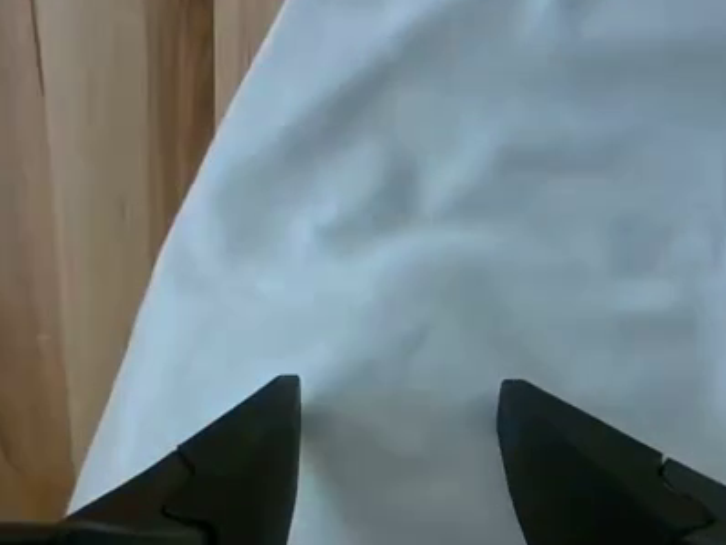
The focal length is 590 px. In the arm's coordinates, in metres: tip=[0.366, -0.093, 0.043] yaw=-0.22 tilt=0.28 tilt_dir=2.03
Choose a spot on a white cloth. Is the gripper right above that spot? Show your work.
White cloth: at (559, 183)
Spot straight below the gripper: (409, 392)
Gap right in the image ~ 0.029 m
Gap up in the image ~ 0.043 m
Image right, in the arm's axes = (cos(yaw), sin(yaw)) = (cos(-0.22), sin(-0.22)) = (0.976, -0.218)
Image up, in the arm's axes = (-sin(yaw), cos(yaw)) = (0.218, 0.976)
Move = gap right * image right + gap up * image up = 0.029 * (0.976, -0.218) + 0.043 * (0.218, 0.976) = (0.038, 0.036) m
Target = tip + move = (0.366, -0.093) + (0.038, 0.036) = (0.404, -0.057) m
Distance to move = sqrt(0.038**2 + 0.036**2) = 0.052 m
Lined up (within 0.02 m)? 0.052 >= 0.02, so no
